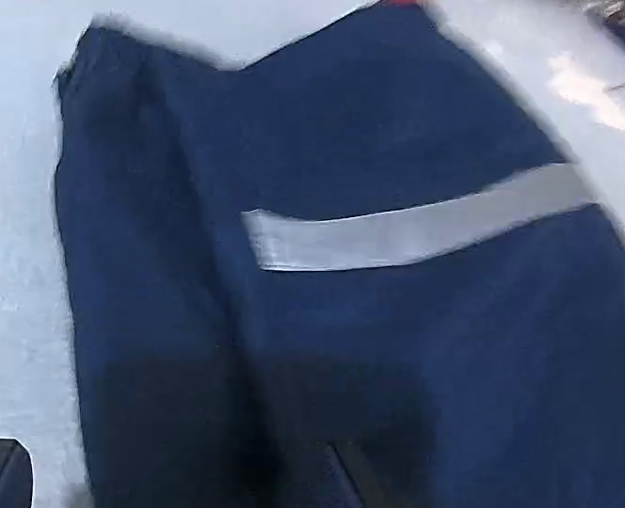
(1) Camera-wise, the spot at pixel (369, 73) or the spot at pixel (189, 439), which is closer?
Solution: The spot at pixel (189, 439).
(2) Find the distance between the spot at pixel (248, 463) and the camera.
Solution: 150 mm.
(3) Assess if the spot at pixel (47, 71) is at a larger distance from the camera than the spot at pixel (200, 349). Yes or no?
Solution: Yes.
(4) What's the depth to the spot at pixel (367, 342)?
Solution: 182 mm.
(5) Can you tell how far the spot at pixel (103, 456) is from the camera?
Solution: 144 mm.
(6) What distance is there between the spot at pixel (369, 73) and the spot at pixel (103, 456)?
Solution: 227 mm.
